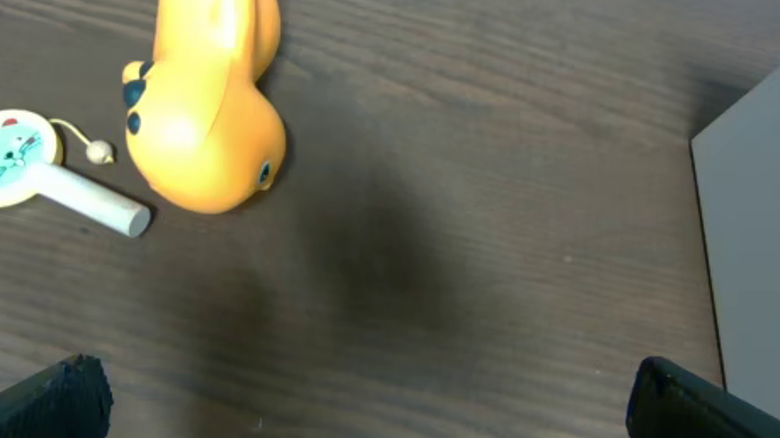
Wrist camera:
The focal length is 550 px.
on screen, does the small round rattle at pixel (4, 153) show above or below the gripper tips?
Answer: In the photo, the small round rattle at pixel (4, 153) is above the gripper tips.
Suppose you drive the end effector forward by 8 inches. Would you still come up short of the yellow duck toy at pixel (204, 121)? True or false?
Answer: False.
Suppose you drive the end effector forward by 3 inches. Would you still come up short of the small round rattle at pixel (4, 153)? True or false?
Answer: True.
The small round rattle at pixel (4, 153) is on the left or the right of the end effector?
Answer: Left for the small round rattle at pixel (4, 153).
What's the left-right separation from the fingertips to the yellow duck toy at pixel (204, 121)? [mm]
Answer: Roughly 61 millimetres to the left for the yellow duck toy at pixel (204, 121).
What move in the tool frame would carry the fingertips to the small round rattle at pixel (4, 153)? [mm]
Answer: The TCP reaches the small round rattle at pixel (4, 153) after a tool-frame translation of 166 millimetres to the left, 25 millimetres down and 167 millimetres forward.
